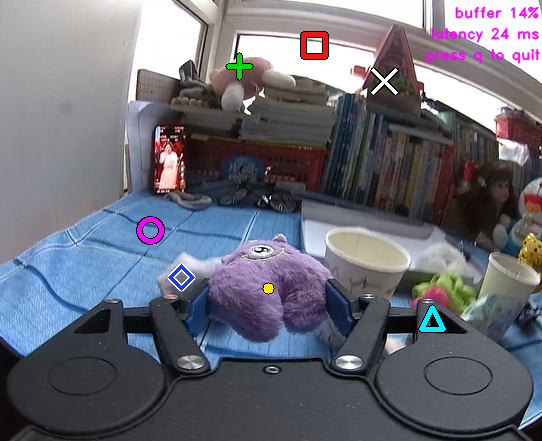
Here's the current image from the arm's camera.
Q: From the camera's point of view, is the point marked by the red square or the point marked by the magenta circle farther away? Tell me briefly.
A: It would be the point marked by the red square.
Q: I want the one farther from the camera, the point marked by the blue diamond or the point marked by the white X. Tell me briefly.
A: The point marked by the white X lies farther out.
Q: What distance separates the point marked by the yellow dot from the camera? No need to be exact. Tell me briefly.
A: Roughly 12 centimeters from the viewpoint.
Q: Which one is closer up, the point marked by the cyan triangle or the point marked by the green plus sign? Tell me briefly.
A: The point marked by the cyan triangle is closer.
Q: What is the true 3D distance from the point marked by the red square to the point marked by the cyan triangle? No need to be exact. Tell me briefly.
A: Around 90 centimeters, point to point.
